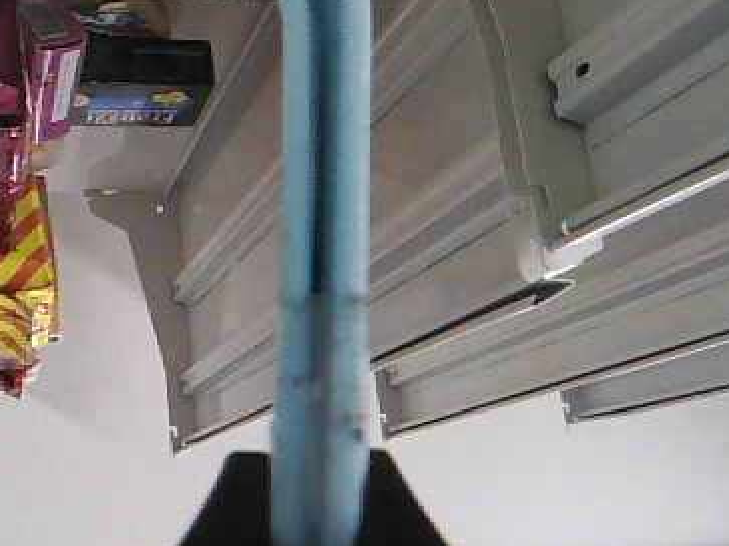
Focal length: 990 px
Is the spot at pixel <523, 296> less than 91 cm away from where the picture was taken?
Yes
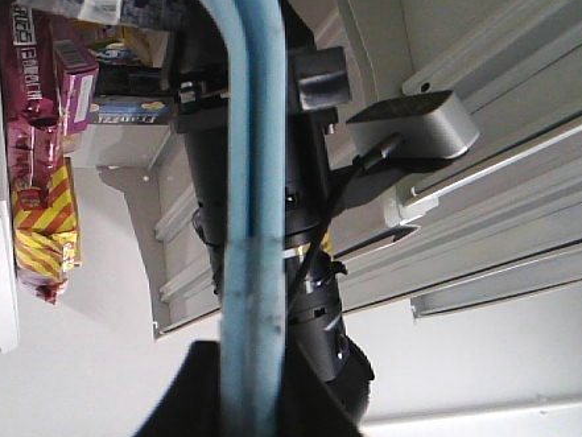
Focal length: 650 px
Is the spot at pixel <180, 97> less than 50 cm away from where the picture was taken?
Yes
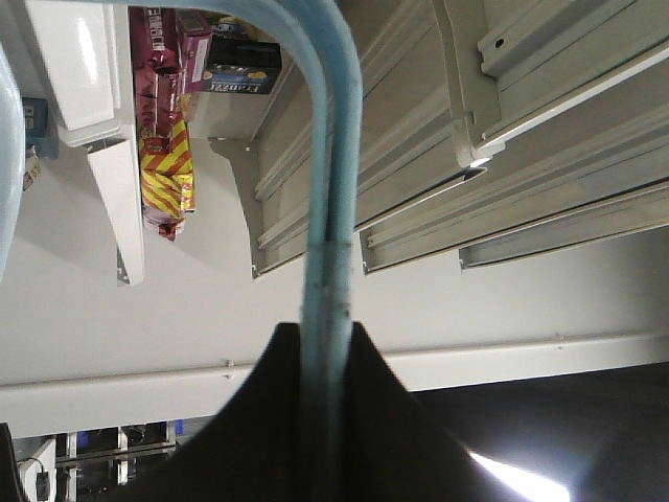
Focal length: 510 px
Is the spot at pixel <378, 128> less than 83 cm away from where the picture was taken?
Yes
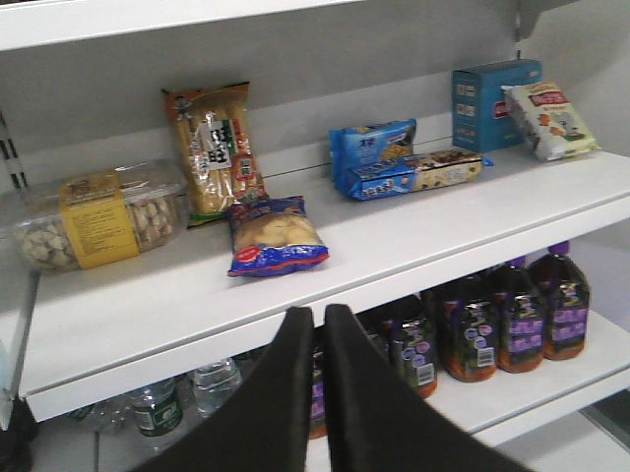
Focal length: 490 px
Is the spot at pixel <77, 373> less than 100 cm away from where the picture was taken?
Yes
